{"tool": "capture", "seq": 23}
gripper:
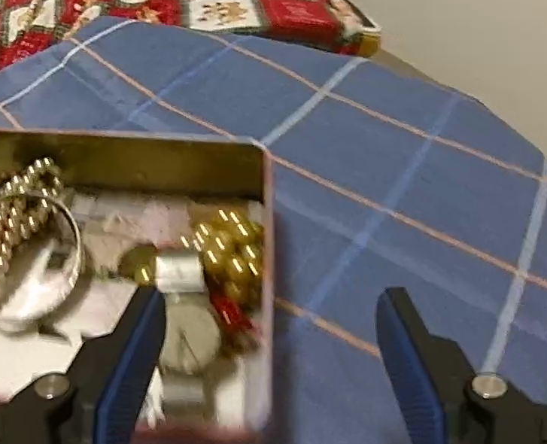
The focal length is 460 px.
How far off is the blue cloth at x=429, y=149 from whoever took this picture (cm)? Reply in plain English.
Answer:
It's about 31.6 cm away.
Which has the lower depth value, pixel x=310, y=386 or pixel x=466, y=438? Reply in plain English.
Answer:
Pixel x=466, y=438 is nearer the lens.
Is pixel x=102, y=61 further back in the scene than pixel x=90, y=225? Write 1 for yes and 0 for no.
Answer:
1
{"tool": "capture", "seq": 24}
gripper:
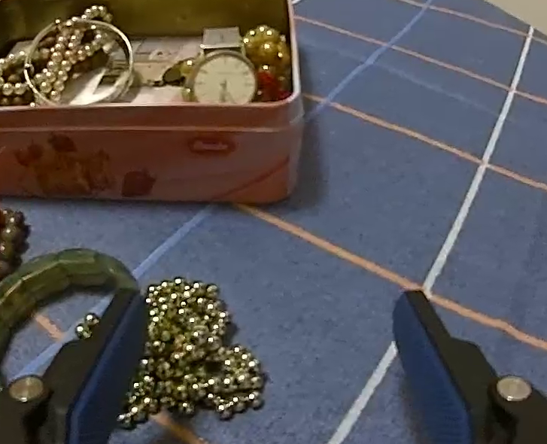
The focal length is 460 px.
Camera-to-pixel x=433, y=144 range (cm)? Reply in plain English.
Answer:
Maybe 22.7 cm.
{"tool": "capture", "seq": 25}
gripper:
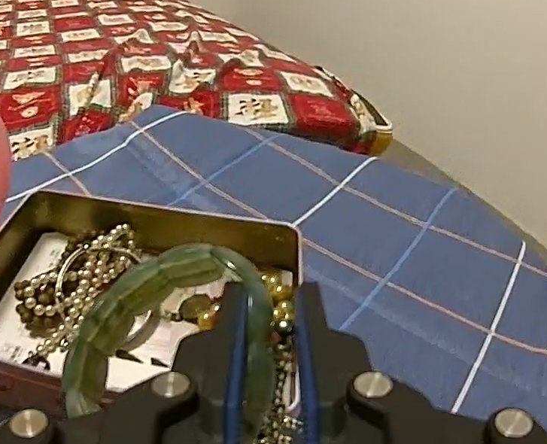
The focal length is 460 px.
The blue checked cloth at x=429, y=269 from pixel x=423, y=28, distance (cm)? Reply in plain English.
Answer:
Somewhere around 135.8 cm.
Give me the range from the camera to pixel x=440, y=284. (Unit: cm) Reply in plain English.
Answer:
34.9 cm from the camera.
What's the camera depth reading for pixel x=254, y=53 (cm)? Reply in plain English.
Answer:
Depth: 74.9 cm.
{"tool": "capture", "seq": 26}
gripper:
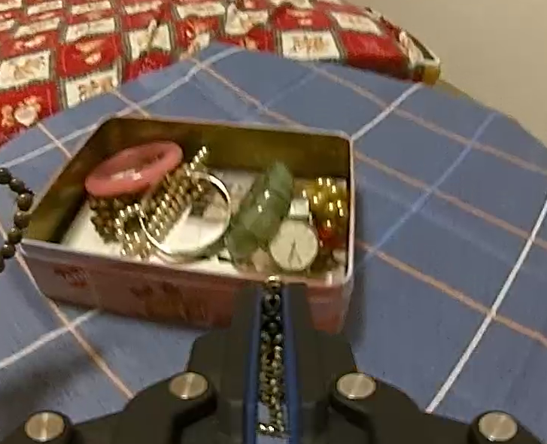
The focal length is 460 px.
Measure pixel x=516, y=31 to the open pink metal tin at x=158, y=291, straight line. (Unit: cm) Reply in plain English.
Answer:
Roughly 147.5 cm in a straight line.
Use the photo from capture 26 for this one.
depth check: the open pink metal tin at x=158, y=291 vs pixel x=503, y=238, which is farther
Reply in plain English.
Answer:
Pixel x=503, y=238 is deeper.
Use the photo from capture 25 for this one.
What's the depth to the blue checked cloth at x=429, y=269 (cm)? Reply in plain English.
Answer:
I'd estimate 36.2 cm.
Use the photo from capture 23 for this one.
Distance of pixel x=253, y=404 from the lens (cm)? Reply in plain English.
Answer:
Its depth is about 18.1 cm.
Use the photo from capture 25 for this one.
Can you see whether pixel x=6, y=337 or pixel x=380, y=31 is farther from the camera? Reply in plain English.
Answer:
Pixel x=380, y=31, I'd say.
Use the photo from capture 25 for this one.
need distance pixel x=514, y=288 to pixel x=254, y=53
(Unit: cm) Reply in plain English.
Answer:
Somewhere around 58.0 cm.
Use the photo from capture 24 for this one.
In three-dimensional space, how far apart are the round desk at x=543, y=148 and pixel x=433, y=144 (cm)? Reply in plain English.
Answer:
Roughly 6.9 cm.
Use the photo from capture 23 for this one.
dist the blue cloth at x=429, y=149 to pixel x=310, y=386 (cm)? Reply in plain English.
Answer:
My estimate is 19.8 cm.
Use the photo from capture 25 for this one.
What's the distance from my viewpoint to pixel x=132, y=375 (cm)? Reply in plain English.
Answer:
Roughly 25.3 cm.
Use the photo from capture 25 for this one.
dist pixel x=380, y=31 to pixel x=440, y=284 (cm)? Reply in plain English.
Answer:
Around 151.1 cm.
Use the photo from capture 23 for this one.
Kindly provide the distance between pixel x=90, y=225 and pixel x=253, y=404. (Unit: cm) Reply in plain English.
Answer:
Straight line: 13.4 cm.
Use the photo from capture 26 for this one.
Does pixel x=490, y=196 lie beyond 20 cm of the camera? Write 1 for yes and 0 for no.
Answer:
1
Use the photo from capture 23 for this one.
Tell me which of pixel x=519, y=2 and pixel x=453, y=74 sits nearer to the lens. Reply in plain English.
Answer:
The closer one is pixel x=519, y=2.
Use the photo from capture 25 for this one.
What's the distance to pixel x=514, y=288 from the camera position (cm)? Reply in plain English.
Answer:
I'd estimate 34.3 cm.
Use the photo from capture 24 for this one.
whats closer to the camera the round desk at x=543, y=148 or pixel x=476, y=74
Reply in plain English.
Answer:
The round desk at x=543, y=148 sits closer.
